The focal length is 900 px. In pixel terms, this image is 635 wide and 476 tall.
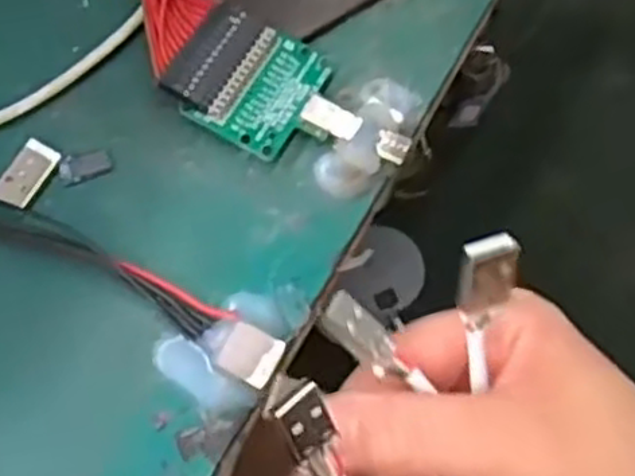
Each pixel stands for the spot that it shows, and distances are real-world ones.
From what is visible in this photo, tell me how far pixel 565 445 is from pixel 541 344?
0.030m

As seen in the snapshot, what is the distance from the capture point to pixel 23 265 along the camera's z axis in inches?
9.59

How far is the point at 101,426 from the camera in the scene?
232mm

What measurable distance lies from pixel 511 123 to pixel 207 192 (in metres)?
0.804

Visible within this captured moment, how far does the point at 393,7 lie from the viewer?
0.937ft

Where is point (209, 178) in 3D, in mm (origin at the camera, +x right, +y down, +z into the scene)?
(-31, -17, 260)

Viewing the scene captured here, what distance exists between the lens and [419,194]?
1056 millimetres

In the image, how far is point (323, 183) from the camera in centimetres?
25.9

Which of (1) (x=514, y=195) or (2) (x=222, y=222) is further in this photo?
(1) (x=514, y=195)

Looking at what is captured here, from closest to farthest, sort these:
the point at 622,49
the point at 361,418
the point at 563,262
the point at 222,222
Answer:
the point at 361,418 → the point at 222,222 → the point at 563,262 → the point at 622,49

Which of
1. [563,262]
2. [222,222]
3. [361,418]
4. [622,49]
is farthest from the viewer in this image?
[622,49]

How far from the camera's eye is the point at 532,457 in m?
0.220

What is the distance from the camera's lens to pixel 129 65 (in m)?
0.270

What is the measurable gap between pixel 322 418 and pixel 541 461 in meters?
0.054

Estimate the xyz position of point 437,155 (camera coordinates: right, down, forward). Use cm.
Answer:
(13.2, -9.2, 104.8)

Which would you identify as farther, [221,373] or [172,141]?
[172,141]

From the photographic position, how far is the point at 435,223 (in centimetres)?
105.2

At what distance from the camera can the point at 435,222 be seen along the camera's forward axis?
1.052m

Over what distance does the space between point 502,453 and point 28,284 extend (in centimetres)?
13.0

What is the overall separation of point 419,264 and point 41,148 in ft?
2.248

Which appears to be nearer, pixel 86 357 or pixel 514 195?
pixel 86 357

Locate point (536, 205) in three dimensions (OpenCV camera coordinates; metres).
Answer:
(0.231, -0.035, 1.020)
